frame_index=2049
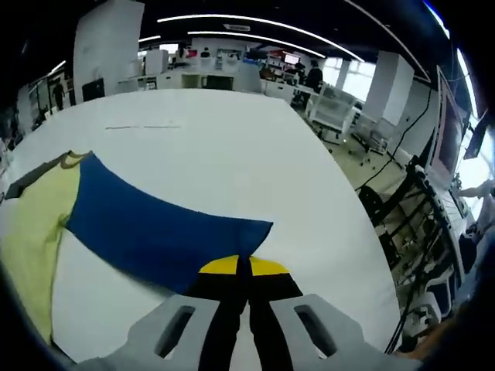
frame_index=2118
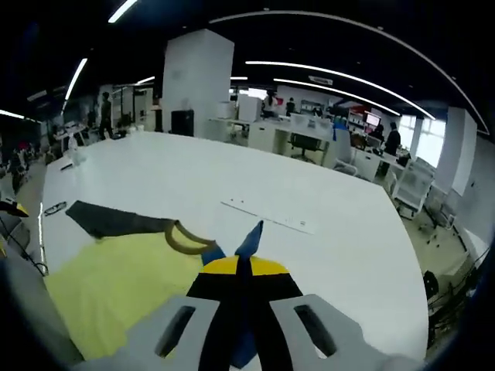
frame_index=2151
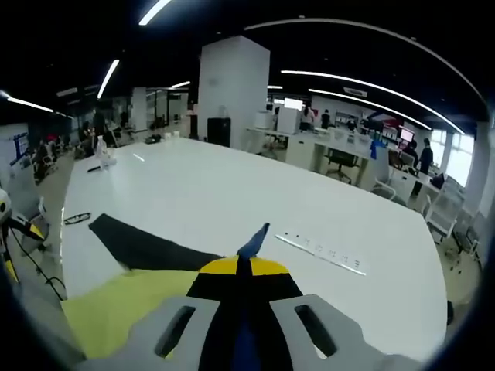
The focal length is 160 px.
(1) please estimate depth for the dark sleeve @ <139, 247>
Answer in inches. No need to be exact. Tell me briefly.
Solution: I'd say 13 inches.
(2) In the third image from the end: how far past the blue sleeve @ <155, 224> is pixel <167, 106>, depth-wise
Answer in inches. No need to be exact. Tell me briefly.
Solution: 15 inches more distance.
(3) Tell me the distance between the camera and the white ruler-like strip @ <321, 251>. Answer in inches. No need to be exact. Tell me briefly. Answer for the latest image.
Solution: 15 inches from the camera.
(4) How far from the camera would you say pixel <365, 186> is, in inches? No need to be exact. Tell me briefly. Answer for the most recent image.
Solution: Approximately 65 inches.
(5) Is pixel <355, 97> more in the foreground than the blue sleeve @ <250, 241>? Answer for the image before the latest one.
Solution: No
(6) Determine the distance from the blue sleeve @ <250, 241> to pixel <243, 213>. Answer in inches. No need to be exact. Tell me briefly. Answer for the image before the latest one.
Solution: Estimated: 14 inches.
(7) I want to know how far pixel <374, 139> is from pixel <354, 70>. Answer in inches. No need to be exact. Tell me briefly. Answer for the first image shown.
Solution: Looks like 116 inches.
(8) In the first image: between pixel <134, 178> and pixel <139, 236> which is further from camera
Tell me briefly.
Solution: It would be pixel <134, 178>.
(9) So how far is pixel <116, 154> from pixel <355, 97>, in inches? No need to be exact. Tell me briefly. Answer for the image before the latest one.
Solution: Somewhere around 272 inches.
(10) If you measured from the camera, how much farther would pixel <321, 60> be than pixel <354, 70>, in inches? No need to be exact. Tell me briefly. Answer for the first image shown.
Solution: by 44 inches
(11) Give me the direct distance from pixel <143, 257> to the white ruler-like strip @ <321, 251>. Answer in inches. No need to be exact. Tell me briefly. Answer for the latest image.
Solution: About 18 inches.
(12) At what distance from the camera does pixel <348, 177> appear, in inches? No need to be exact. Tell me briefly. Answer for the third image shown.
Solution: 107 inches from the camera.
